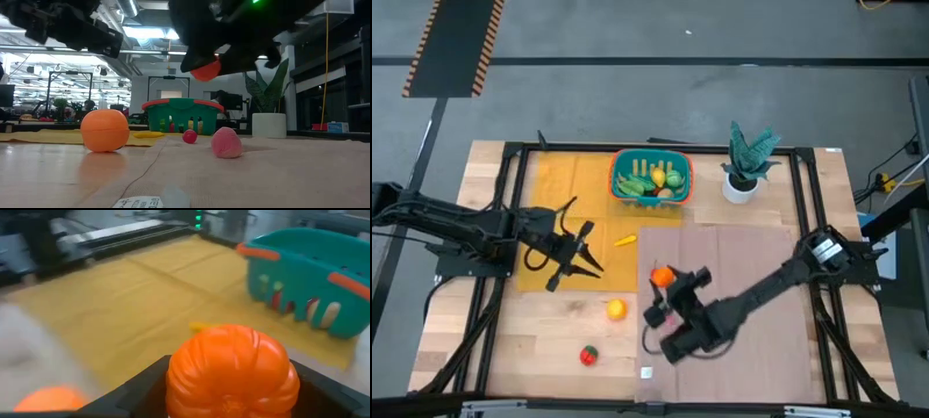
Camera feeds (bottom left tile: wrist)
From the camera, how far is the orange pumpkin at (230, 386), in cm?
7.7 cm.

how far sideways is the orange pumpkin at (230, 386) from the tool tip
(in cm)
Left: 0.3 cm.

